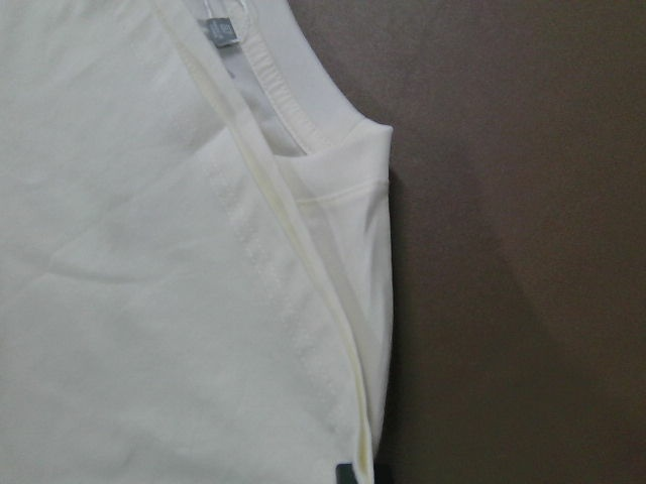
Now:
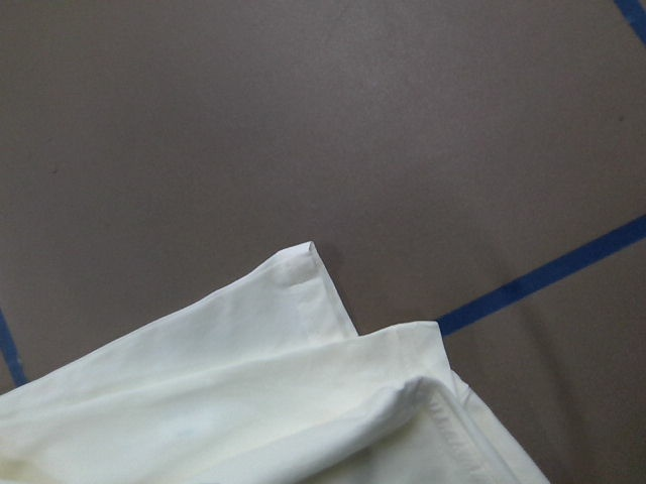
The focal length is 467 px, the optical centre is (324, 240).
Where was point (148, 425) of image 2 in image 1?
out of view
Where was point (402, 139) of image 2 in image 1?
out of view
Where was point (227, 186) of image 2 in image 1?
out of view
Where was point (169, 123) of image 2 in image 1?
out of view
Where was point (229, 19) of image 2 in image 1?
out of view
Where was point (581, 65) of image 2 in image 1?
out of view
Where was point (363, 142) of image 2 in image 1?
out of view
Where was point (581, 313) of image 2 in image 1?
out of view
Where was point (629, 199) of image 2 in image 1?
out of view
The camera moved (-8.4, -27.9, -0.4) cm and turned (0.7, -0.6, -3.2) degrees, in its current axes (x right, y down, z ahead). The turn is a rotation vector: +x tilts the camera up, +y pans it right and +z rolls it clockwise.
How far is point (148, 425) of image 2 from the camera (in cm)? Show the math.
Same point in image 1: out of view, so can't triangulate
Depth ≈ 25.3 cm
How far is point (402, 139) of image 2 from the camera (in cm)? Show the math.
Same point in image 1: out of view, so can't triangulate
Depth ≈ 25.0 cm
